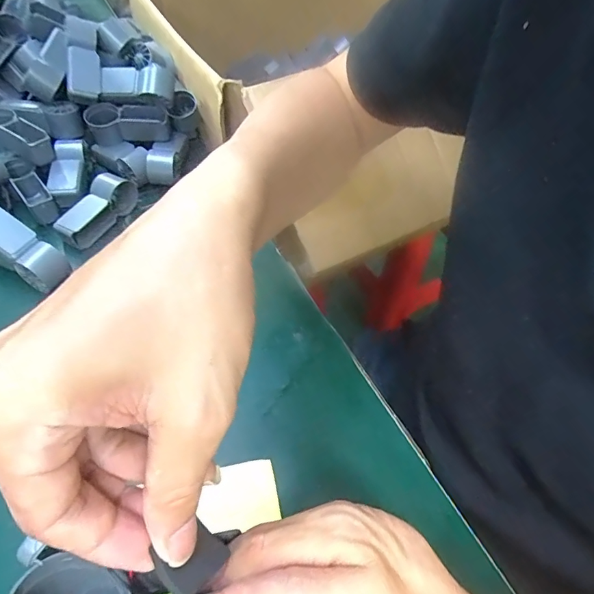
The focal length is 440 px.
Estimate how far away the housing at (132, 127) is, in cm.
51.8
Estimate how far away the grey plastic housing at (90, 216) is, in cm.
46.8
